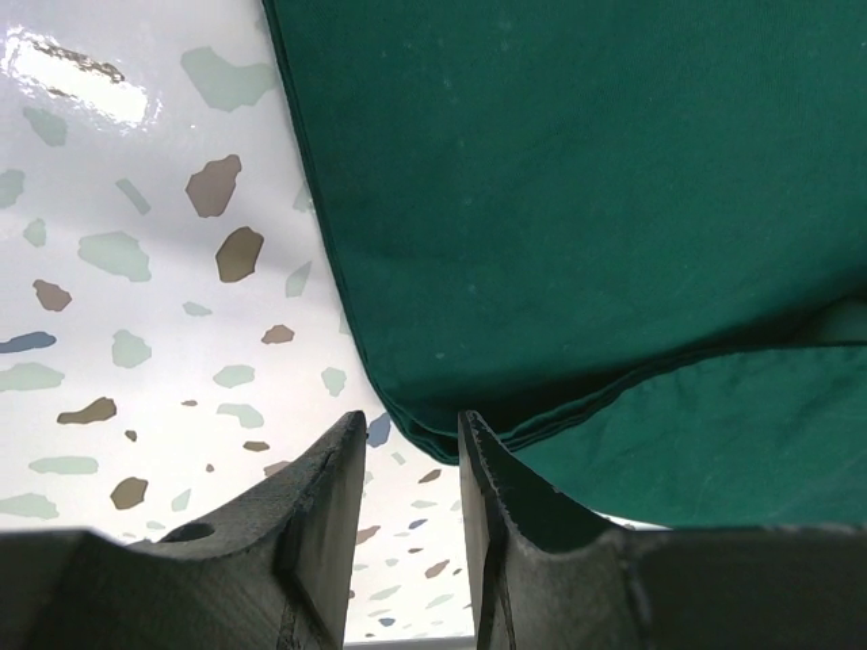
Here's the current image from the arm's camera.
<question>Check whether the end effector's approach axis comes within 4 cm of the dark green matte fabric drape at pixel <591, 209>. (Y/N)</question>
<answer>N</answer>
<question>What is the remaining forward travel for the fingers to reach the dark green matte fabric drape at pixel <591, 209>? Use centimetres. Number only.</question>
<answer>7.8</answer>
